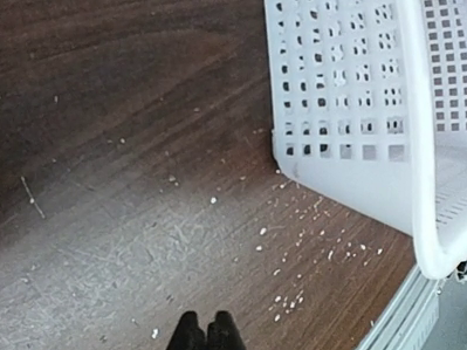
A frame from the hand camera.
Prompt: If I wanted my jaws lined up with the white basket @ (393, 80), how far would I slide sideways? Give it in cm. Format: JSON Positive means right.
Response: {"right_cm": 6.5}

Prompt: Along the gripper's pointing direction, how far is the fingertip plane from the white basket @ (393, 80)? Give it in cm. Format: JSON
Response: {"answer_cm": 5.9}

